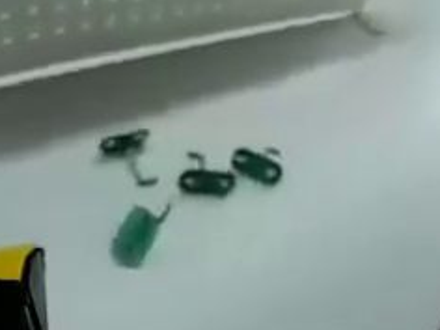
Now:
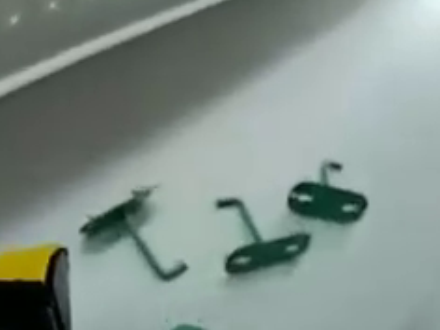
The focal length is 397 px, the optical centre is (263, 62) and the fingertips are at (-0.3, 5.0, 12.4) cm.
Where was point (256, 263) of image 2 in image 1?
[199, 188]
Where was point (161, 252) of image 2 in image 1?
[143, 170]
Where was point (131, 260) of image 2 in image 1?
[124, 170]
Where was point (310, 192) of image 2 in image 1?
[245, 156]
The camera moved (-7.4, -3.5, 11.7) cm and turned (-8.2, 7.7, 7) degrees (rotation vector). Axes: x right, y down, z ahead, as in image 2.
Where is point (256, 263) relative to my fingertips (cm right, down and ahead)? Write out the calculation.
Same point in image 1: (199, 188)
Lens distortion: too large to triangulate
Depth by eye ≈ 17.0 cm
Right of the camera ≈ -0.3 cm
Down from the camera ≈ 9.5 cm
Offset = (right, down, depth) - fingertips = (-0.3, 9.5, 17.0) - (-0.3, 5.0, 12.4) = (0.0, 4.5, 4.6) cm
Between the fingers? no
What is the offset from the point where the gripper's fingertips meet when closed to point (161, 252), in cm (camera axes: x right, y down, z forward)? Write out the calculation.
Same point in image 1: (143, 170)
Lens distortion: too large to triangulate
Depth by eye ≈ 17.0 cm
Right of the camera ≈ -4.9 cm
Down from the camera ≈ 9.1 cm
Offset = (right, down, depth) - fingertips = (-4.9, 9.1, 17.0) - (-0.3, 5.0, 12.4) = (-4.6, 4.1, 4.6) cm
Between the fingers? no
